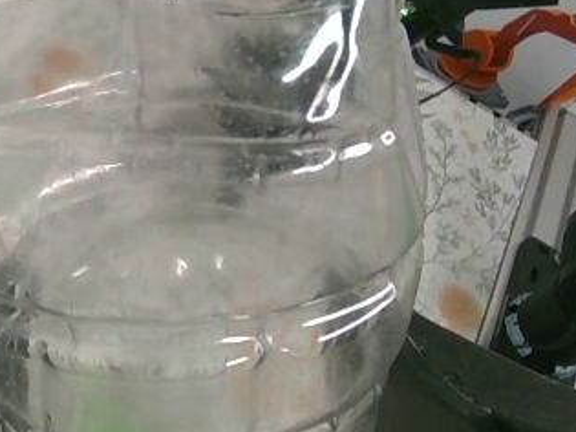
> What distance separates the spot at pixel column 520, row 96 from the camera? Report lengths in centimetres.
85.2
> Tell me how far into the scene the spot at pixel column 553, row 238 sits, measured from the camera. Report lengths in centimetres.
71.8
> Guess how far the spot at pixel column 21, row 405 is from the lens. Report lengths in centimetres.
9.2
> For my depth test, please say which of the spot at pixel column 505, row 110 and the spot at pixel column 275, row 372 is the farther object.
spot at pixel column 505, row 110
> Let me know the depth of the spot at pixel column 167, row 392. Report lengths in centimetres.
9.1
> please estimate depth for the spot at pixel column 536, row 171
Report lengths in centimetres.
76.7
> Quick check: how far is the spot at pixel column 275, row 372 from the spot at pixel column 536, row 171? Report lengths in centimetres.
71.9
